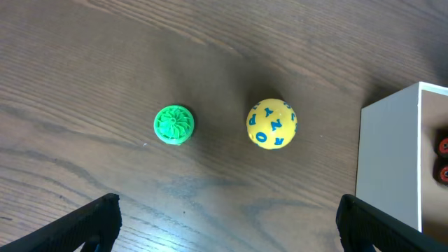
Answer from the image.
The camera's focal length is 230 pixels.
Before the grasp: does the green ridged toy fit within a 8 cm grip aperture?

yes

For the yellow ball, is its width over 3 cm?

yes

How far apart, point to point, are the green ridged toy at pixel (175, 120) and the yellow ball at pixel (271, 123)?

12.1 cm

